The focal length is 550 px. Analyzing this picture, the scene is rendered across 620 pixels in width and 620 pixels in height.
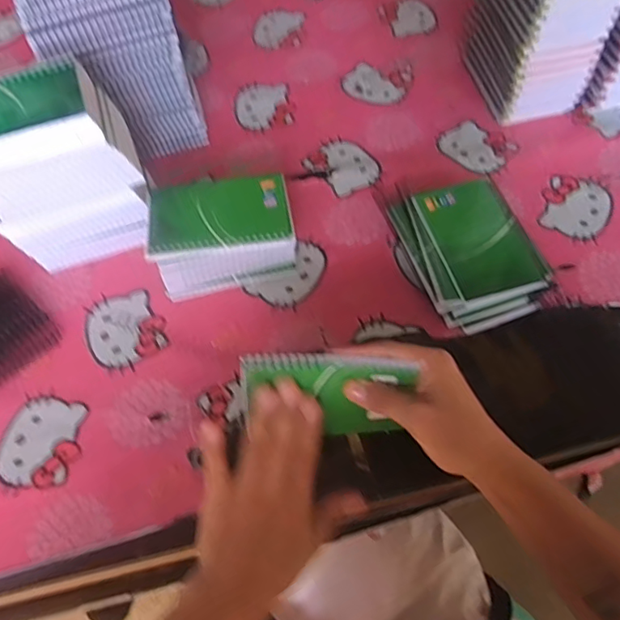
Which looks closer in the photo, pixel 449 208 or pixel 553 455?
pixel 553 455

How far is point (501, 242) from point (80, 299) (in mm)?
423

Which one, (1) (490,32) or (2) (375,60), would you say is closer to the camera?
(1) (490,32)

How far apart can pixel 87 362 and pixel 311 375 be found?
0.819 ft

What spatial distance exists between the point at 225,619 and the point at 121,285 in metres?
0.337

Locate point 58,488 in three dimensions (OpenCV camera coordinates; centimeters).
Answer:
(-21.8, 15.5, 47.5)

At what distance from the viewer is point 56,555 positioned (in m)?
0.446

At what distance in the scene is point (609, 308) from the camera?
538 millimetres

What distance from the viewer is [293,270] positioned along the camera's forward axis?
22.48 inches

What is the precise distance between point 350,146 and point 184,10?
1.209 feet

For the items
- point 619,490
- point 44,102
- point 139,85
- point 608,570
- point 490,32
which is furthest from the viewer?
point 619,490

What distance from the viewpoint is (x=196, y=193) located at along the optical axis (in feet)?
1.745

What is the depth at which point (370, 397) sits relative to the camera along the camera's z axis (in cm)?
41.1

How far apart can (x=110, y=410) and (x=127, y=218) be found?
19.4cm

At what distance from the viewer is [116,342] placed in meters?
0.540

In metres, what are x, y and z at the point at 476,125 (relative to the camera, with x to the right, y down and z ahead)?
(0.202, -0.223, 0.664)

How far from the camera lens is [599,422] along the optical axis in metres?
0.489

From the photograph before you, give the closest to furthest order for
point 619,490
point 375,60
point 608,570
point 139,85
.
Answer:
point 608,570
point 139,85
point 375,60
point 619,490

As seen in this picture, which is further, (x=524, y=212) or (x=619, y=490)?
(x=619, y=490)

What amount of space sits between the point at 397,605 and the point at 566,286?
1.156ft

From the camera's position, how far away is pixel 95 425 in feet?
1.645

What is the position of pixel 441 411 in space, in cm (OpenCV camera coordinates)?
(9.6, 7.4, 40.0)

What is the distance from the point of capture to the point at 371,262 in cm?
57.5
